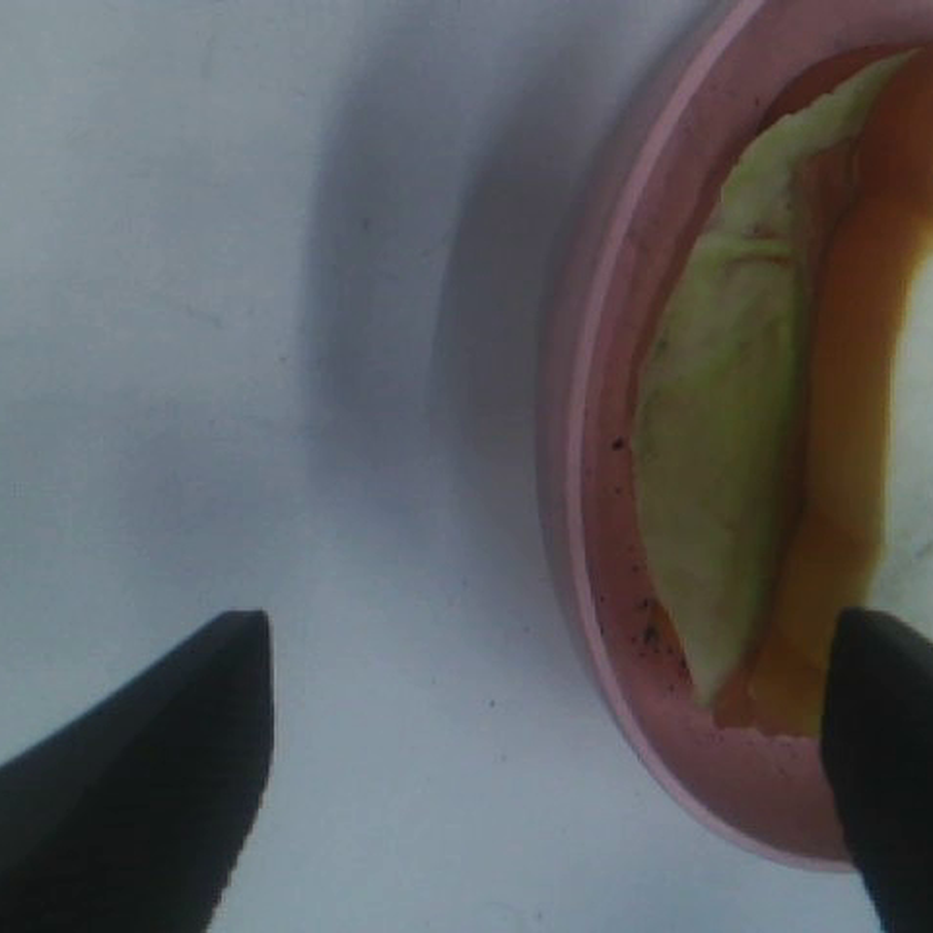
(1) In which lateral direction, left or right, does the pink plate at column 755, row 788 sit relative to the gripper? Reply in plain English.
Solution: The side of the gripper that the pink plate at column 755, row 788 is on is the right.
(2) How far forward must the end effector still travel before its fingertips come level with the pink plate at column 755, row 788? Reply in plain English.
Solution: Along the gripper's pointing direction, the pink plate at column 755, row 788 lies ahead of the fingertips by 0.072 m.
